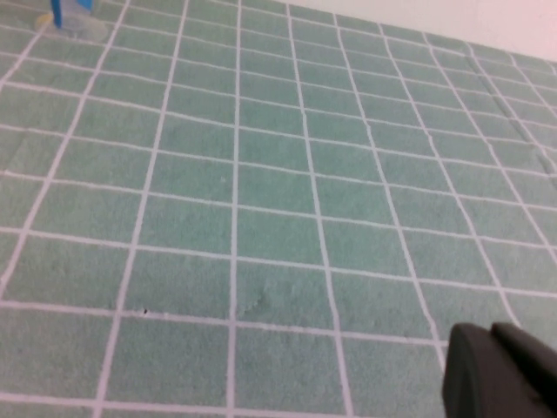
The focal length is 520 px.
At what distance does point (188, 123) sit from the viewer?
0.353 m

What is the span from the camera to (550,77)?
0.559 metres

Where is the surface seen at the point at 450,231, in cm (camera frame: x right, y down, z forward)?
(11.1, 0.9, 33.0)

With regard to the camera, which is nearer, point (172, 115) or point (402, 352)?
point (402, 352)

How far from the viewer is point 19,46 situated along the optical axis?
0.371 m

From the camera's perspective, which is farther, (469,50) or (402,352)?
(469,50)

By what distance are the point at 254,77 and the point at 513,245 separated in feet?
0.738

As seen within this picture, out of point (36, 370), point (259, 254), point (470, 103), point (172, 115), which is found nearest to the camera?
point (36, 370)

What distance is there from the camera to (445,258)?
0.310 metres

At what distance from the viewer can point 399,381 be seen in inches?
9.46

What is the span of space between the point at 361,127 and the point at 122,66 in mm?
182

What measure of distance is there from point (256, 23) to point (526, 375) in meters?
0.453

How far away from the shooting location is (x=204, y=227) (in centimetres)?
28.5

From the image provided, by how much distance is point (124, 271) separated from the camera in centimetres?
25.3

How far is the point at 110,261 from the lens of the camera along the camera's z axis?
25.5 centimetres

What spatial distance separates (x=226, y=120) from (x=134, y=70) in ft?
0.269

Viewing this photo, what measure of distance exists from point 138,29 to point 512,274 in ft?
1.094

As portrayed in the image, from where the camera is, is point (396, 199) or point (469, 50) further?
point (469, 50)

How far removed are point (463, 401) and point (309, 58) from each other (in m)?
0.404

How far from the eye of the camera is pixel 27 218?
0.263m

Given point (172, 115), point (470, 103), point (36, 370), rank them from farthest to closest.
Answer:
point (470, 103), point (172, 115), point (36, 370)

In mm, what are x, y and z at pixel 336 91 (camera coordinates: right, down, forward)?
(53, -102, 430)

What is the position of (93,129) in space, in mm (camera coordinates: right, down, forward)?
(-110, -54, 325)
